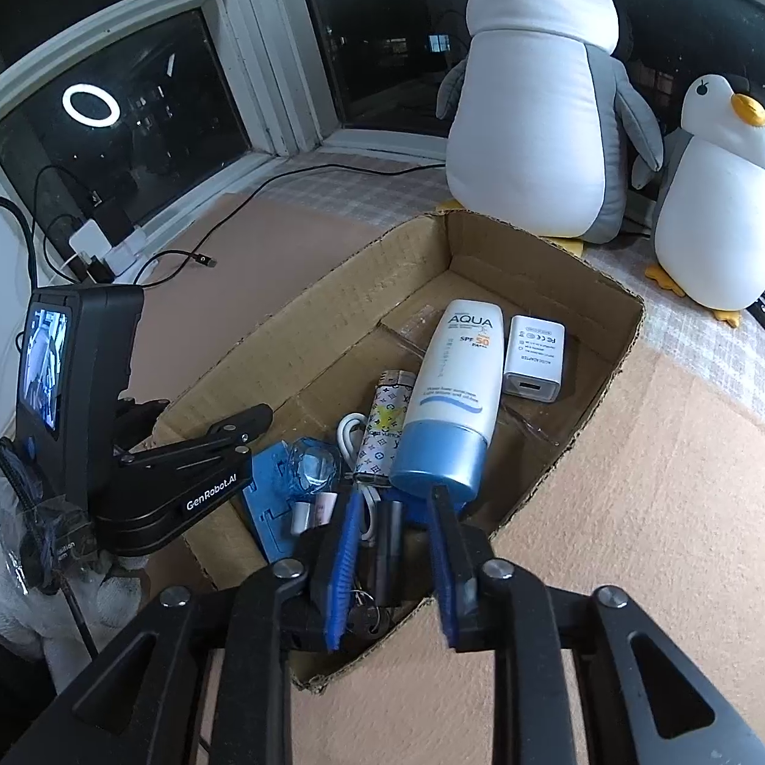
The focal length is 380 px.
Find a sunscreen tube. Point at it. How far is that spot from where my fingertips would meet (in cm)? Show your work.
Where the fingertips would meet: at (395, 504), depth ≈ 12.9 cm
Sunscreen tube: at (454, 391), depth ≈ 19.1 cm
Ahead = object depth - fingertip depth = 19.1 - 12.9 = 6.2 cm
Right of the fingertips ≈ 3.0 cm
Down from the fingertips ≈ -4.1 cm
Total distance = √(ahead² + right² + down²) = √(6.2² + 3.0² + (-4.1)²) = 8.0 cm
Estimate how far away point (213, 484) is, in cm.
15.3
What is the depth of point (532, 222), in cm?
28.3
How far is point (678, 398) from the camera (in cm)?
21.1
